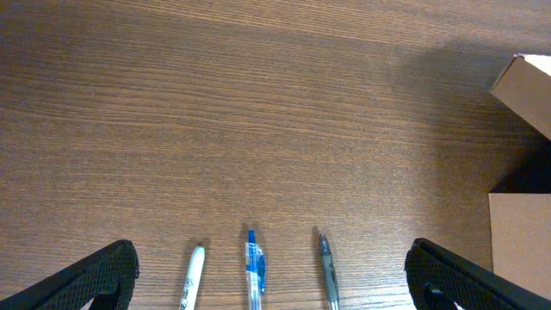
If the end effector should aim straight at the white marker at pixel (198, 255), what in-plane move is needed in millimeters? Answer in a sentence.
Move 64 mm left and 104 mm down to align with the white marker at pixel (198, 255).
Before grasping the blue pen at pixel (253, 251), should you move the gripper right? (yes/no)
no
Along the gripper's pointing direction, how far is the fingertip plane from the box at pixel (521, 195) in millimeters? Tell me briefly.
Roughly 139 mm.
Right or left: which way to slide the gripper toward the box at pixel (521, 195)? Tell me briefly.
Right, judging by the image.
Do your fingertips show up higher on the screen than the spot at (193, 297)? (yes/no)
Yes.
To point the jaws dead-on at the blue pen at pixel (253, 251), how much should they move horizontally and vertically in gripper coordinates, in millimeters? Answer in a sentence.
To center the blue pen at pixel (253, 251) on the tool axis, the gripper moves 19 mm left and 104 mm down.
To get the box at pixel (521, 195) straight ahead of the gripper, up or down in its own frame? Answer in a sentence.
To aim directly at the box at pixel (521, 195), the end effector must shift, in its own frame, down.
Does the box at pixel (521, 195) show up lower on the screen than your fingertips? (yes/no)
No.
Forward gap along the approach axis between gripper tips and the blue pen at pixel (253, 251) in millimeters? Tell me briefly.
106 mm from the fingertips.
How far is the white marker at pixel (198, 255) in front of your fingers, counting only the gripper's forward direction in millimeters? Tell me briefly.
101 mm forward.
